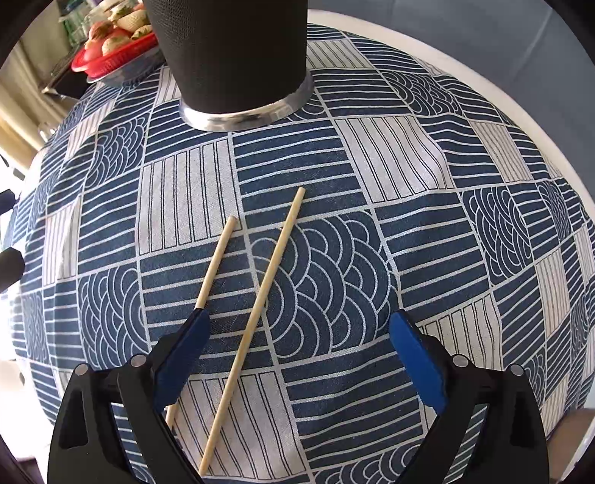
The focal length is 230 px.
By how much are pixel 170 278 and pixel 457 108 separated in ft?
0.926

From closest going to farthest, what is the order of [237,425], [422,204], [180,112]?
[237,425], [422,204], [180,112]

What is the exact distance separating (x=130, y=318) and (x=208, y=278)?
0.062 metres

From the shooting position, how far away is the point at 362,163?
14.0 centimetres

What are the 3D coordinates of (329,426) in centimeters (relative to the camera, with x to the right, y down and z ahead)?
(1.7, 9.8, 9.5)

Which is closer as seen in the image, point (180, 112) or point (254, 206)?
point (254, 206)

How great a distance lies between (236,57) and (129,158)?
0.119 meters

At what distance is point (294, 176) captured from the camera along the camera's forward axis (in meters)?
0.137

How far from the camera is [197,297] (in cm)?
11.6

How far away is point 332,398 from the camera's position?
3.94 inches

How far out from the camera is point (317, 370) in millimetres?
105

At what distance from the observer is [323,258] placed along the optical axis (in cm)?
12.2

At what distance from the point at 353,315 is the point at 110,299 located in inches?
6.02

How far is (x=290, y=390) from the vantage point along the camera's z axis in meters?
0.102

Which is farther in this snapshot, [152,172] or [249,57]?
[152,172]

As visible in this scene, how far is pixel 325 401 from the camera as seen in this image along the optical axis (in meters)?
0.100

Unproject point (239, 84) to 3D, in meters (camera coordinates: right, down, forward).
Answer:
(-0.037, -0.100, 0.120)
